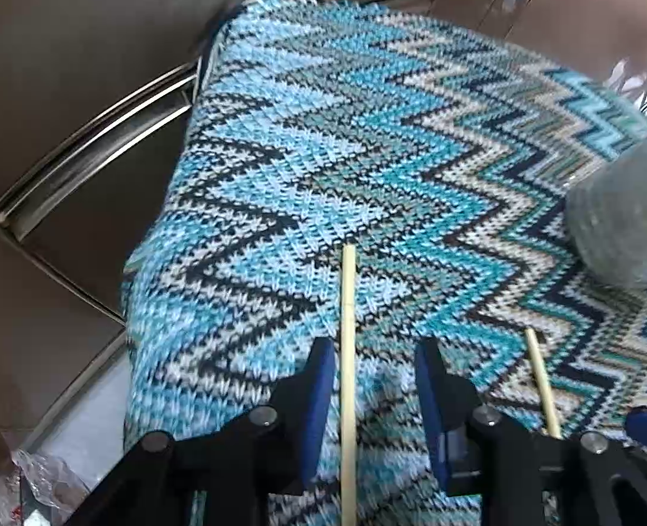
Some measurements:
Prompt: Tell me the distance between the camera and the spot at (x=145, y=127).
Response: The spot at (x=145, y=127) sits about 0.247 meters away.

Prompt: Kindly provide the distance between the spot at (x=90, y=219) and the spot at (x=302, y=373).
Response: The distance is about 0.265 meters.

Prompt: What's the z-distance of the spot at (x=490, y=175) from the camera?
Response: 0.196 meters, roughly.

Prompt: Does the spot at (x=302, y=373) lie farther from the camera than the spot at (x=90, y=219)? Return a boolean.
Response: False

